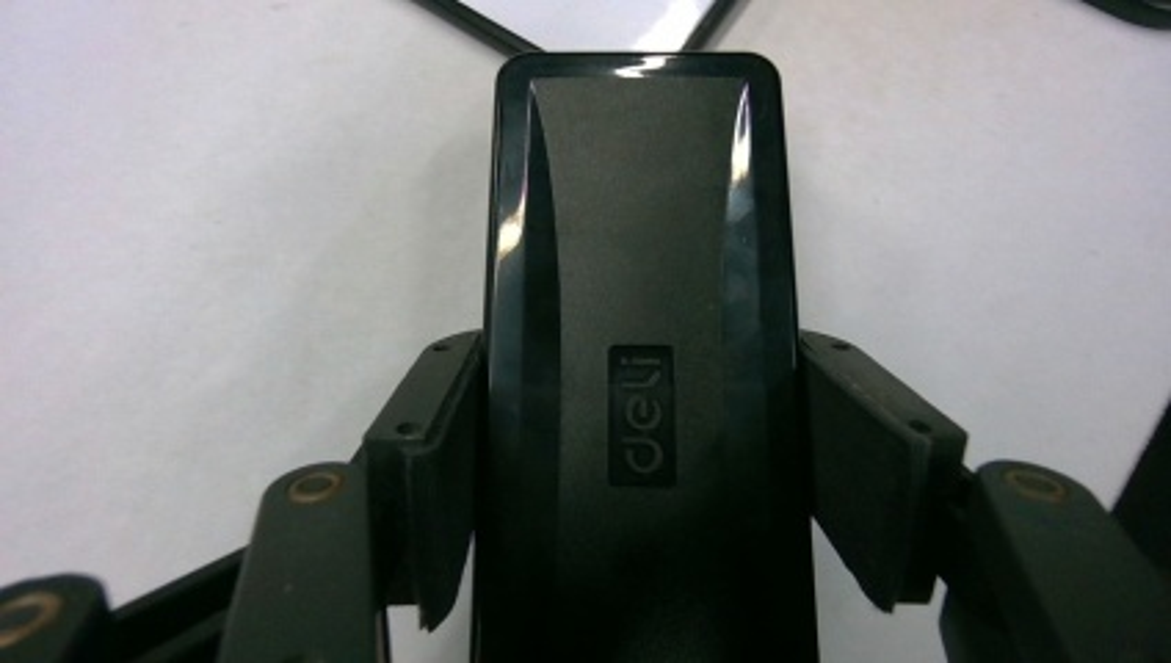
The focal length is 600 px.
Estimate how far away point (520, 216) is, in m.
0.09
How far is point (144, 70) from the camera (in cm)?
13.8
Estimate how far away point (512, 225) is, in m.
0.09
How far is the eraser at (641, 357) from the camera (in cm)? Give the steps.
Actual span ≈ 4.4 cm
Edge pixels: (487, 357), (796, 357)
Span in pixels = 796 - 487 = 309 px
Depth = focal length · actual span / span in pixels = 600 · 4.4 / 309 = 8.5 cm
